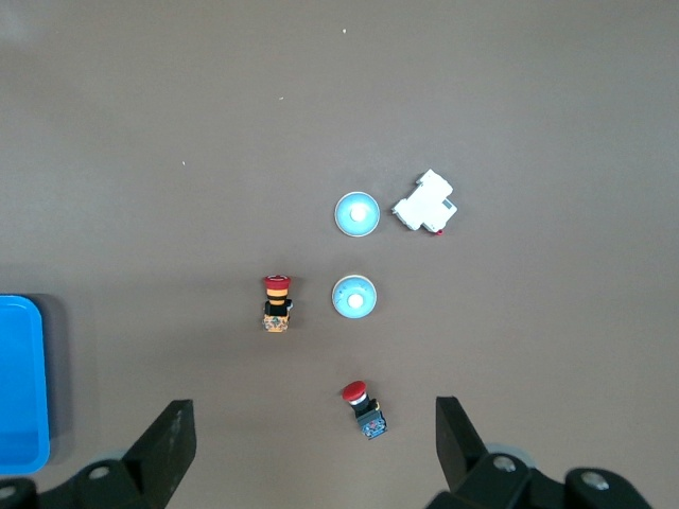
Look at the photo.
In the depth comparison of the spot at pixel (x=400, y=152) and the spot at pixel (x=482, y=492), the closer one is the spot at pixel (x=482, y=492).
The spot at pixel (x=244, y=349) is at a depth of 611 millimeters.
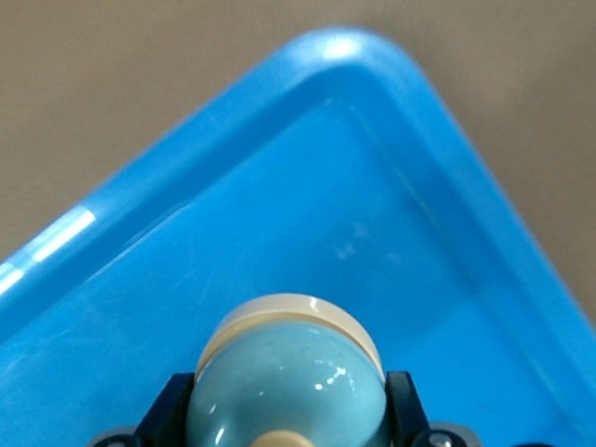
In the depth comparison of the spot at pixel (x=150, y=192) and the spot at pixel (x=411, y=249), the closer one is the spot at pixel (x=150, y=192).
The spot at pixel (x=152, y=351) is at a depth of 226 millimeters.
